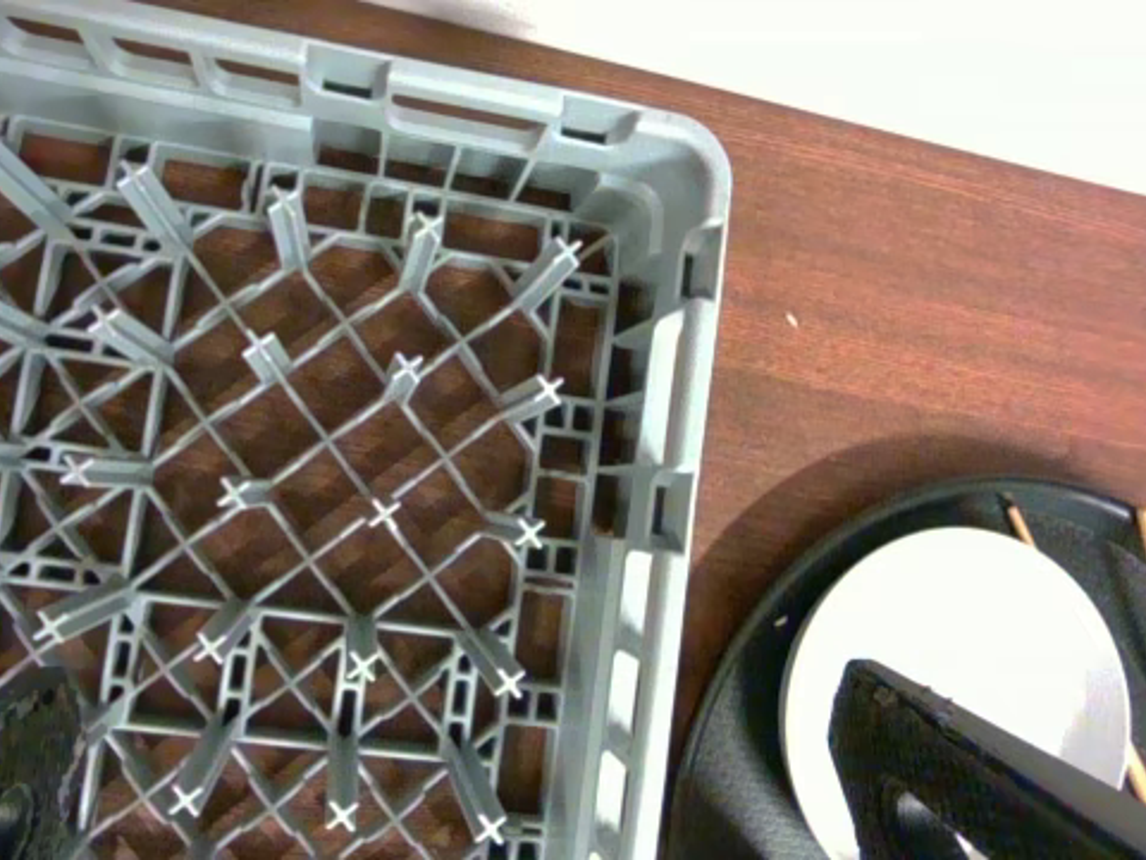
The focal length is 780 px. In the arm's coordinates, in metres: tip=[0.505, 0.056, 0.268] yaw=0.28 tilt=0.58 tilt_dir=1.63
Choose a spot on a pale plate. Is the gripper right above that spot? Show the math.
Pale plate: pixel (956, 607)
Where the gripper would land: (378, 564)
Error right in the image ≈ 0.294 m
Error up in the image ≈ -0.021 m
Image right, in the arm's axes = (cos(yaw), sin(yaw)) = (cos(0.28), sin(0.28)) = (0.961, 0.276)
Image up, in the arm's axes = (-sin(yaw), cos(yaw)) = (-0.276, 0.961)
Move = error right × image right + error up × image up = 0.294 × (0.961, 0.276) + (-0.021) × (-0.276, 0.961) = (0.288, 0.061) m
New position = tip + move = (0.505, 0.056) + (0.288, 0.061) = (0.793, 0.117) m
Length of the move = √(0.288² + 0.061²) = 0.294 m
Lined up (within 0.02 m)? 0.294 ≥ 0.02, so no
